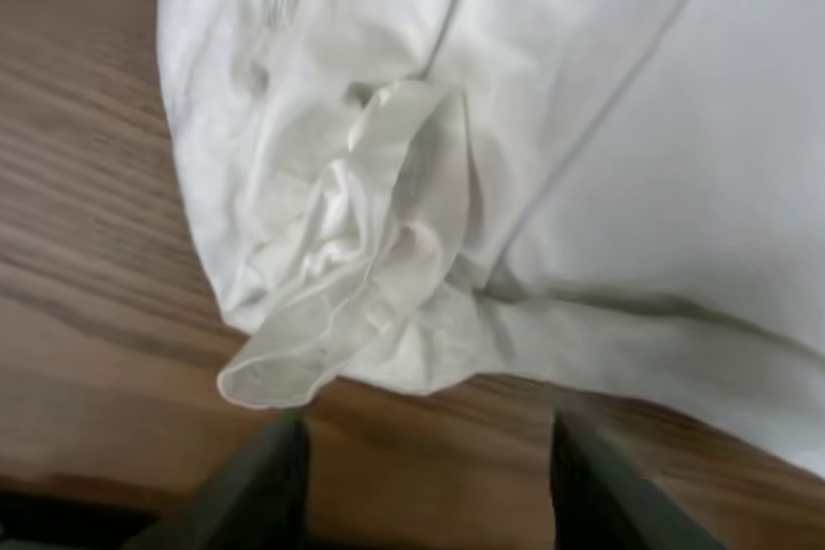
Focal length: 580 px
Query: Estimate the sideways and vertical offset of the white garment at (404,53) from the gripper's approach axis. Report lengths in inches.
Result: left: 0.4 inches, up: 1.5 inches
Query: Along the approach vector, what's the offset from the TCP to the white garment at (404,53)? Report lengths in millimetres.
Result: approximately 152 millimetres
